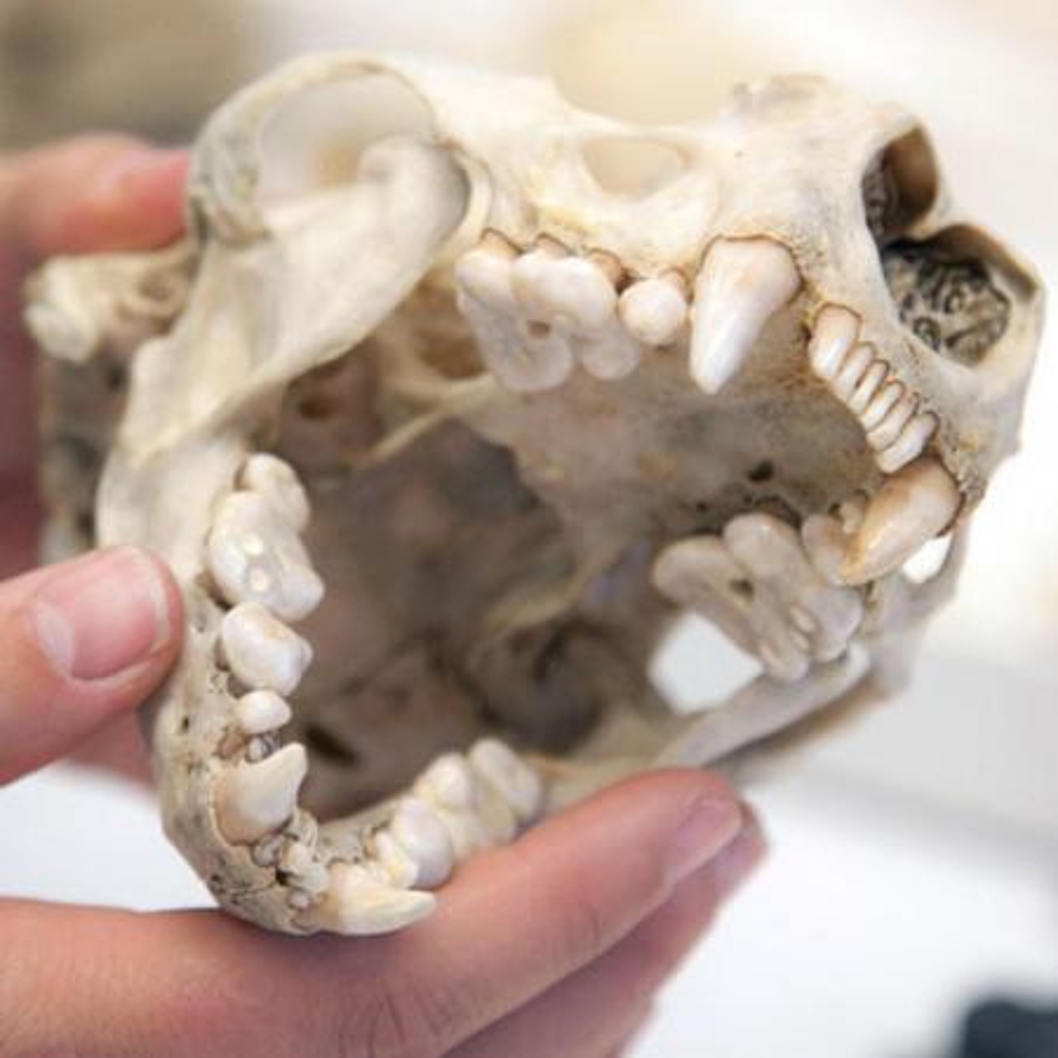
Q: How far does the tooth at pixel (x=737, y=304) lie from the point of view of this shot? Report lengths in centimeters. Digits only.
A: 23.6
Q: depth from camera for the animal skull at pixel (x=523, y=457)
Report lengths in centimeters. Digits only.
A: 29.3
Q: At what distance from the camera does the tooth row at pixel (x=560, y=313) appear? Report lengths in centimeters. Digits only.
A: 24.9
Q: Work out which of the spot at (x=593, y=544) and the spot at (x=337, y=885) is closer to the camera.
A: spot at (x=337, y=885)
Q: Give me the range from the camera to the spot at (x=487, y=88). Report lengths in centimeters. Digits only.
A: 27.2
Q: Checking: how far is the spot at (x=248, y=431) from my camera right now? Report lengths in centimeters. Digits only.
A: 28.4
